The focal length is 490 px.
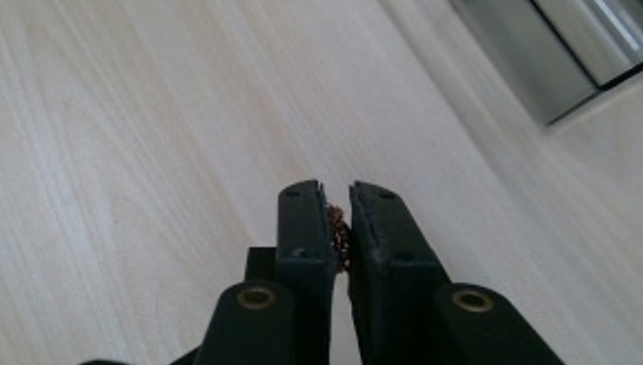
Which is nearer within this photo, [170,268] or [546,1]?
[170,268]

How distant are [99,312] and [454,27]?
0.174 m

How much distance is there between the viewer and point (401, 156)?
18.4 centimetres

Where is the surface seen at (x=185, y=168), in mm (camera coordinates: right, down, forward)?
(-52, -6, 181)

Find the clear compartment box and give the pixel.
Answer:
(584, 18)

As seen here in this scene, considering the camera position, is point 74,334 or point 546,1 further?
point 546,1

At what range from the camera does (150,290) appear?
172 millimetres

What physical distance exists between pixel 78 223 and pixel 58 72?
0.207 ft

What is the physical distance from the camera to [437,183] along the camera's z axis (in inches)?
7.19

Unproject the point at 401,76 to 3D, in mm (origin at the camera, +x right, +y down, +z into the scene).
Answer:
(31, -41, 191)

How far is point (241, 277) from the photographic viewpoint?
17.4 cm

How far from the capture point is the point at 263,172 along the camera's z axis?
0.182 meters

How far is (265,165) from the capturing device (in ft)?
0.599

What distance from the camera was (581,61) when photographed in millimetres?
194

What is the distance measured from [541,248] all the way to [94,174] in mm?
168

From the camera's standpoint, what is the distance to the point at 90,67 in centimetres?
18.8

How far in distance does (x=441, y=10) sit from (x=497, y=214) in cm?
8.4
